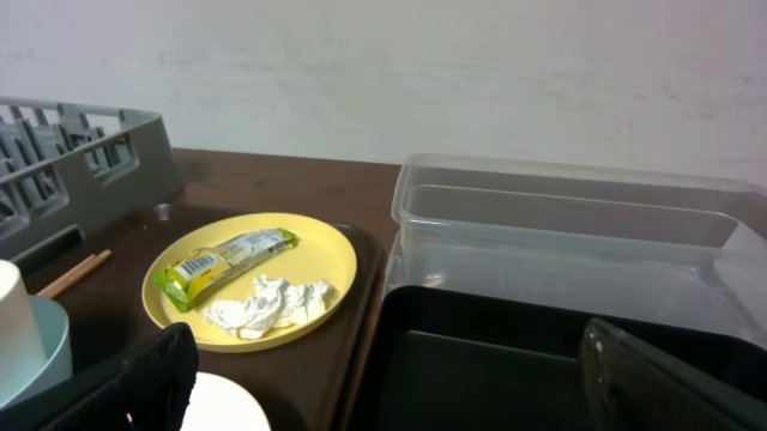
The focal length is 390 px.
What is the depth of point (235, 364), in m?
0.288
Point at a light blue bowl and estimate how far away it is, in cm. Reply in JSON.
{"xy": [54, 372], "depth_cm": 23.8}
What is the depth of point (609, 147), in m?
0.567
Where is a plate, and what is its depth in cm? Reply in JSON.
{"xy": [324, 259], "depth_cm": 39.2}
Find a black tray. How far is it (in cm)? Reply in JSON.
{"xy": [472, 369], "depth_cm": 29.1}
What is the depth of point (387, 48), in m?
0.540
